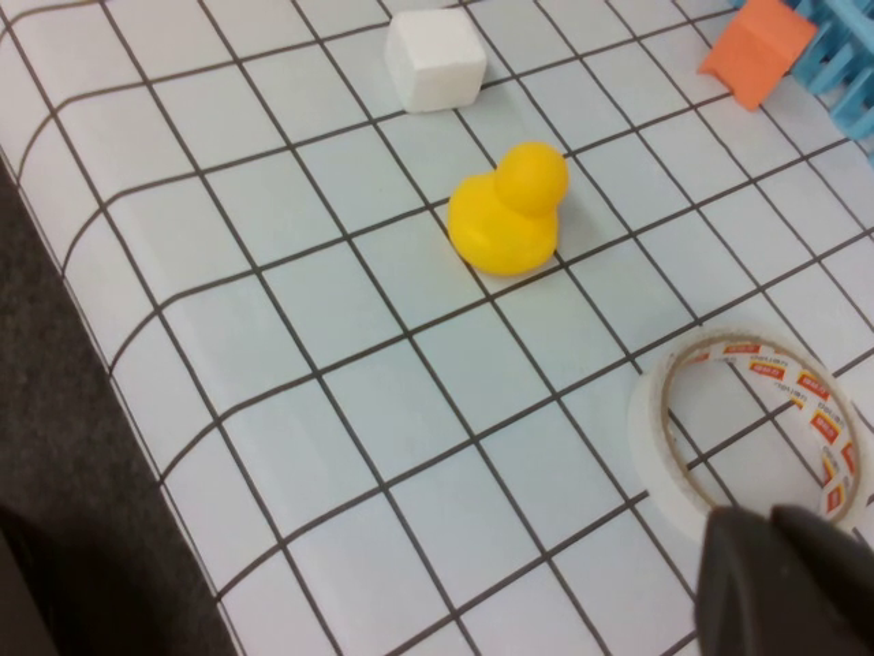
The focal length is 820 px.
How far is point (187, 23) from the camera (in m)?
0.369
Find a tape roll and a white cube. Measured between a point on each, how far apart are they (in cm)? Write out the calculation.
Tape roll: at (751, 425), depth: about 33.6 cm
White cube: at (434, 58), depth: about 35.9 cm
Gap in the image plane: about 20.2 cm
Depth gap = 35.9 - 33.6 = 2.3 cm
Straight-line distance = sqrt(gap in the image plane^2 + depth gap^2) = sqrt(20.2^2 + 2.3^2) = 20.3 cm
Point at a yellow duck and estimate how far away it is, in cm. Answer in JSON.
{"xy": [508, 211], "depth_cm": 32.9}
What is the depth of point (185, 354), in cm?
30.3
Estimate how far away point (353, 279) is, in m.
0.327
